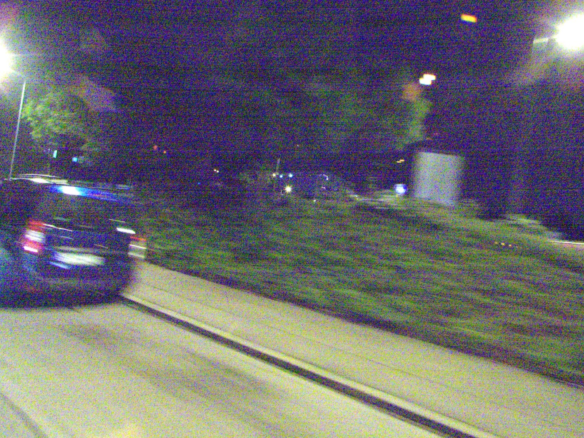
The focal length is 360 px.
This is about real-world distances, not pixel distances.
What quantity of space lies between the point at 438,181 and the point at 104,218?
409 inches

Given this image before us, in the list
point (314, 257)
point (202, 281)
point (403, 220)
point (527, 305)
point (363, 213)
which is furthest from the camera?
point (363, 213)

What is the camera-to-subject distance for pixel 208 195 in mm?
15780

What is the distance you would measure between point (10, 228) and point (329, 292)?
5485 mm

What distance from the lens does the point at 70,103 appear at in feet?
47.7

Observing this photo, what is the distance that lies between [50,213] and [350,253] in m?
6.33

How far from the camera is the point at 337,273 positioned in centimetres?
846

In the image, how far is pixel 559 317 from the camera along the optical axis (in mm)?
6047

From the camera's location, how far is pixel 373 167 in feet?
49.0

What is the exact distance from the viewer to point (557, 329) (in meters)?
5.70

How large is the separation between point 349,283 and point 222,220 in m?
6.28

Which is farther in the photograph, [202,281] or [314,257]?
[314,257]

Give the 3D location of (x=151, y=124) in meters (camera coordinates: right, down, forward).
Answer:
(-6.00, -3.90, 15.78)

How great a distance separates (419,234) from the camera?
978 centimetres

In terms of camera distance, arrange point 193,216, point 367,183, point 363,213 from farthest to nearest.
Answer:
1. point 367,183
2. point 193,216
3. point 363,213

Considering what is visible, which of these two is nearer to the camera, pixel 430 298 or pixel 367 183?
pixel 430 298

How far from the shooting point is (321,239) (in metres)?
10.4

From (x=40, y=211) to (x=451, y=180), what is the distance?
1143 cm

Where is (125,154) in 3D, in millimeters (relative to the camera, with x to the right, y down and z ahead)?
(-7184, -2693, 15951)

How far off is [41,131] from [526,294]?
2675 cm

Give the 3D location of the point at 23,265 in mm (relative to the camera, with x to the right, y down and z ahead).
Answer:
(-3446, 575, 4748)

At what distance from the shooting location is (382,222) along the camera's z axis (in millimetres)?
10794

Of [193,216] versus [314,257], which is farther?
[193,216]
